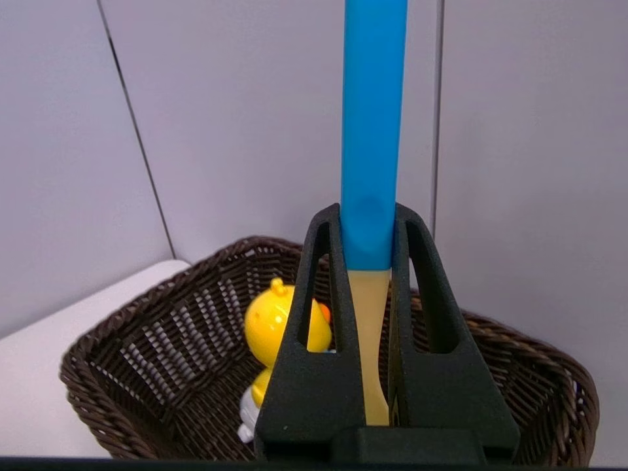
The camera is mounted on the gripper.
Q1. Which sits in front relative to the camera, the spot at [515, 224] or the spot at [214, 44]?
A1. spot at [515, 224]

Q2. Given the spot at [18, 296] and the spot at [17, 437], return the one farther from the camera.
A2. spot at [18, 296]

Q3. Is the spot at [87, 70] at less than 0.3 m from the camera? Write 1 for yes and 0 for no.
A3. 0

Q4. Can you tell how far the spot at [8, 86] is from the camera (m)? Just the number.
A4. 0.429

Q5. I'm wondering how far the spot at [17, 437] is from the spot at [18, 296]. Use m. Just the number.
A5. 0.184

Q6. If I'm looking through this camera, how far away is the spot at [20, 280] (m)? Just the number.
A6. 0.484

